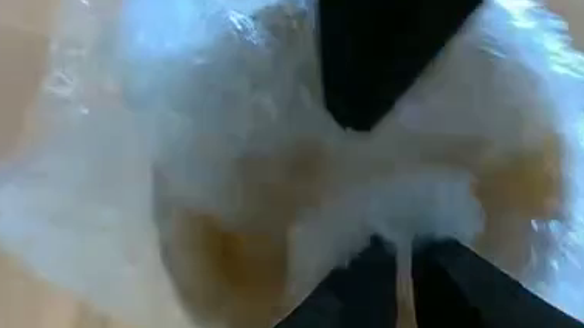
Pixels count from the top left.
**Distance of pixel (434, 234) from the lens?
A. 3.7 in
B. 1.7 in
C. 2.5 in**
A.

**How far away from the viewer does pixel (496, 293) sit?
A. 2.7 in
B. 1.4 in**
A.

**For this image, determine the depth of pixel (419, 34).
A. 2.8 in
B. 5.2 in**
A.

